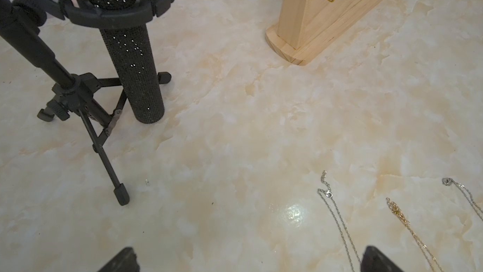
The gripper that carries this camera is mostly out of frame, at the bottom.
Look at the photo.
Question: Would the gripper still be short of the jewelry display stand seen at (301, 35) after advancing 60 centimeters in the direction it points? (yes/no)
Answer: No

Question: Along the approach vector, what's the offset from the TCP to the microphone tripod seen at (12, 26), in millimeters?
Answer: I'd say 121 millimeters.

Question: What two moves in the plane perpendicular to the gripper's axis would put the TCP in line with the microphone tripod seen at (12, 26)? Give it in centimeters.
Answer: Aligning the claw with the microphone tripod seen at (12, 26) in the gripper frame takes 17.3 centimeters left and 7.2 centimeters up.

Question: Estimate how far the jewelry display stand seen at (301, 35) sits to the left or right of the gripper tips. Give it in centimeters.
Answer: Roughly 7.4 centimeters right for the jewelry display stand seen at (301, 35).

